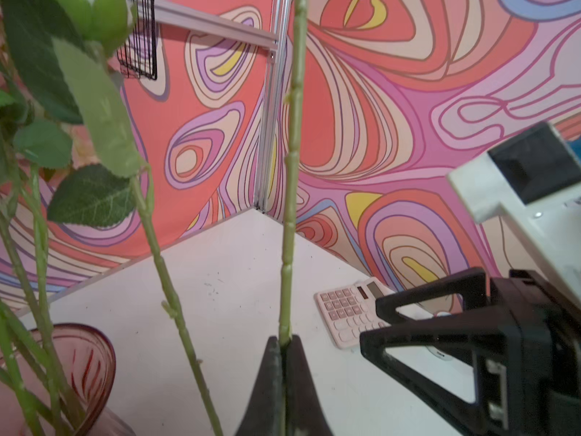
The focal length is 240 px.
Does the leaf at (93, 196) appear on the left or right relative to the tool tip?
left
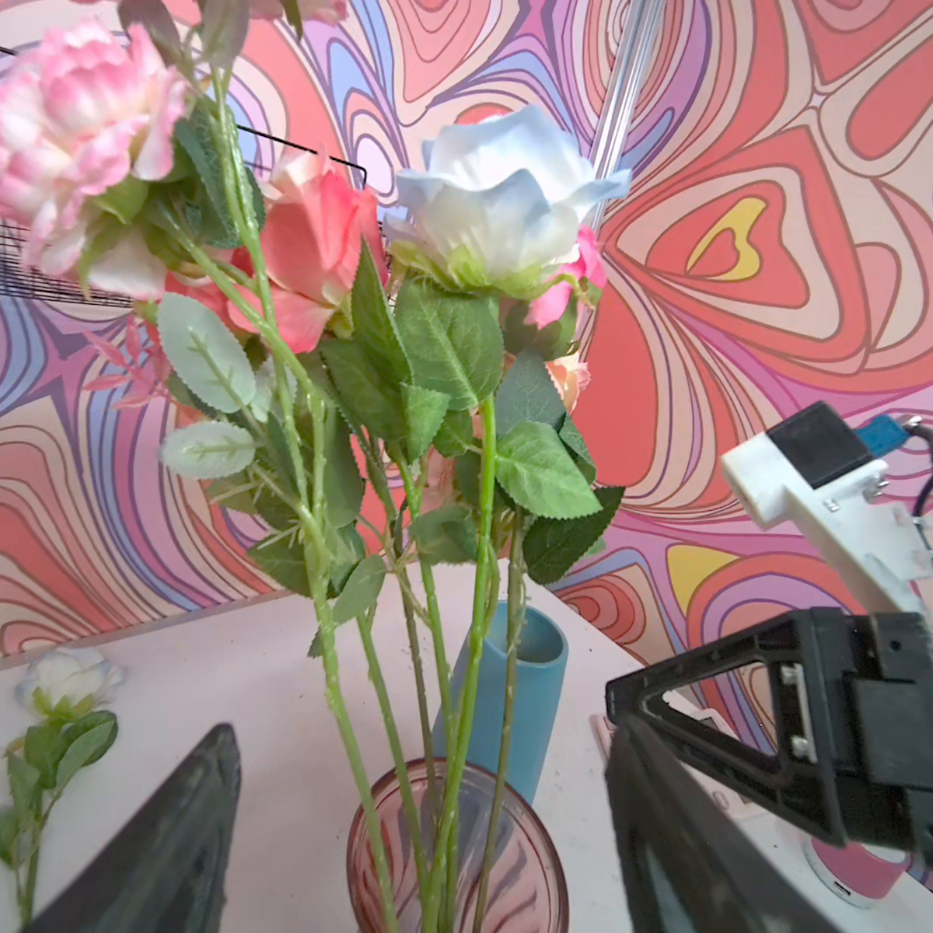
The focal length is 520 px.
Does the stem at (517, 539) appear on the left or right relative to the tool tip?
right
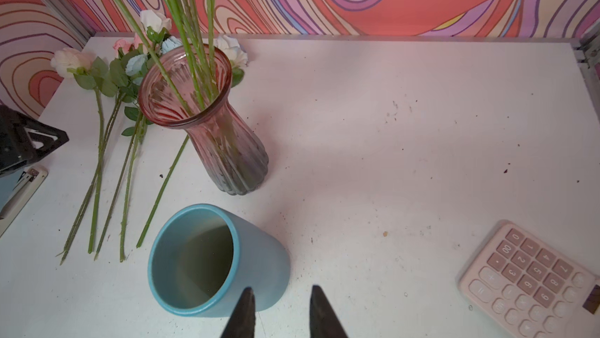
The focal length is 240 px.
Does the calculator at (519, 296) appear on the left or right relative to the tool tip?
right
